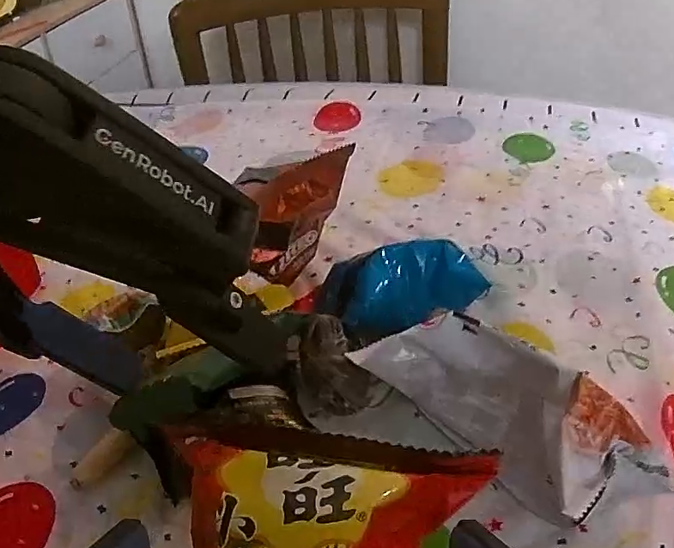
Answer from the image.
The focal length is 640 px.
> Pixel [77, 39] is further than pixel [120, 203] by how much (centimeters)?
88.1 centimetres
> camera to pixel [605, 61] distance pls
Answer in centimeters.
105.2 centimetres
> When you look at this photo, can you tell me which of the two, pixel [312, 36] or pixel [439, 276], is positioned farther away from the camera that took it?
Pixel [312, 36]
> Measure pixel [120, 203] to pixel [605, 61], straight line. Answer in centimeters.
112.5 centimetres
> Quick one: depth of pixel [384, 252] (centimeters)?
27.3 centimetres
